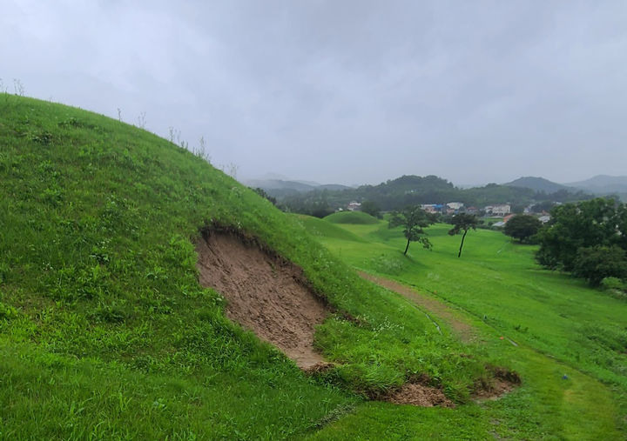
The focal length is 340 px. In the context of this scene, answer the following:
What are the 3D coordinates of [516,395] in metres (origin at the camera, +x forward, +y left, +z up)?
(9.42, -5.64, -4.86)

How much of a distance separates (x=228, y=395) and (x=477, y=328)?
15.4 m

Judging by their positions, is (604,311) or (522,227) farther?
(522,227)

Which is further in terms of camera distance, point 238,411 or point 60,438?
point 238,411

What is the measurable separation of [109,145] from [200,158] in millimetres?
6612

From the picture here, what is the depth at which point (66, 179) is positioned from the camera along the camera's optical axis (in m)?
9.95

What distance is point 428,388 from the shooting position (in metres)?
8.35

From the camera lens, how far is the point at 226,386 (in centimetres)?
620

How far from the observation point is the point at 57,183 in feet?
31.7

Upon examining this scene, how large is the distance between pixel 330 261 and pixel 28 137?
475 inches

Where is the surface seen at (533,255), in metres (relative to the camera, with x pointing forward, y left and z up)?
(61.31, -39.70, -6.29)

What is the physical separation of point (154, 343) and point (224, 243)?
5.98 m

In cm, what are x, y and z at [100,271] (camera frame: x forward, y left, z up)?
(752, 472, -114)

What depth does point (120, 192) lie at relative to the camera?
10531mm

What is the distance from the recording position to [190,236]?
10594 millimetres

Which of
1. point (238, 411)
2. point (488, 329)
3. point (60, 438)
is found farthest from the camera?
point (488, 329)

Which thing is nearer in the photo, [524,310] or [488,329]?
[488,329]

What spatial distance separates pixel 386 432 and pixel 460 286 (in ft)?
83.5

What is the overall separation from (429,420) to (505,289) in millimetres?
27625

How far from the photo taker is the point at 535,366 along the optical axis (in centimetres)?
1289

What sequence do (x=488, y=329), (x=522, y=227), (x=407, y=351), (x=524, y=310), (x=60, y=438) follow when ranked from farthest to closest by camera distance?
(x=522, y=227) > (x=524, y=310) > (x=488, y=329) > (x=407, y=351) > (x=60, y=438)

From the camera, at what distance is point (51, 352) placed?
518cm

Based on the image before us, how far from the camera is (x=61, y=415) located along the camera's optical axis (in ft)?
12.9
